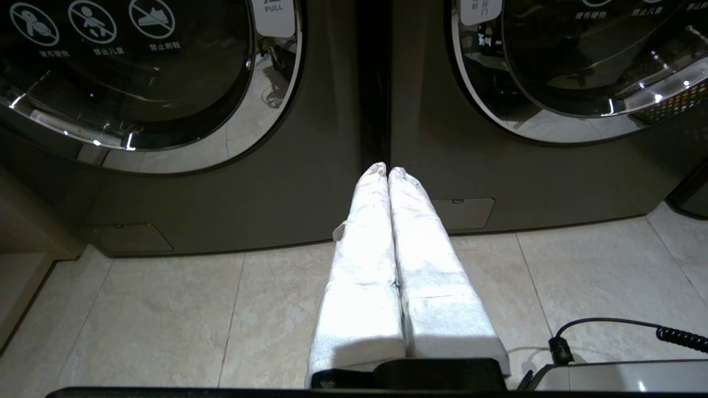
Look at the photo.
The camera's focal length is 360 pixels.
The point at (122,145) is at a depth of 59.8 centimeters.
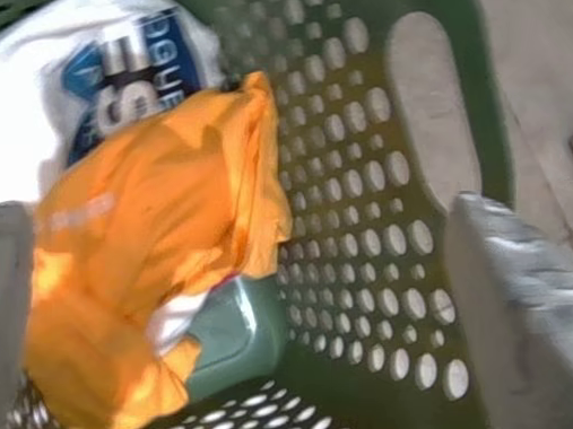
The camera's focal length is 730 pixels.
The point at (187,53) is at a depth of 53.2 centimeters.
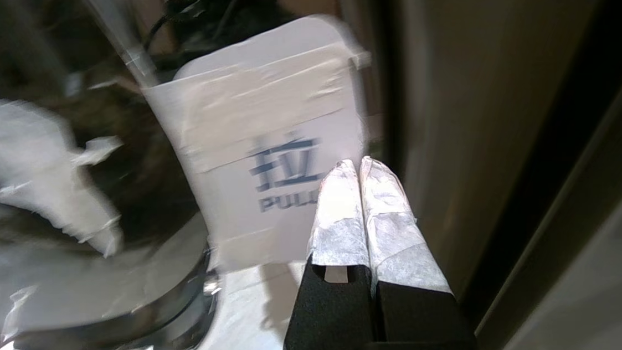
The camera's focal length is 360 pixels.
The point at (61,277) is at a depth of 35.8 centimeters.
